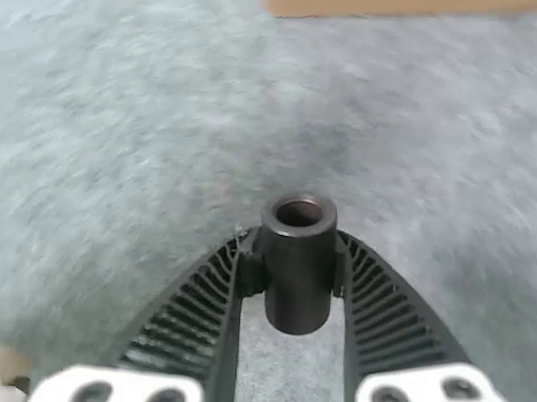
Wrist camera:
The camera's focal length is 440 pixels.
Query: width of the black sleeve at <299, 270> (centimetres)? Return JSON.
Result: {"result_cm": 2.0}
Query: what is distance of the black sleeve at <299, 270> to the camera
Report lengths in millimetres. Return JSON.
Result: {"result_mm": 114}
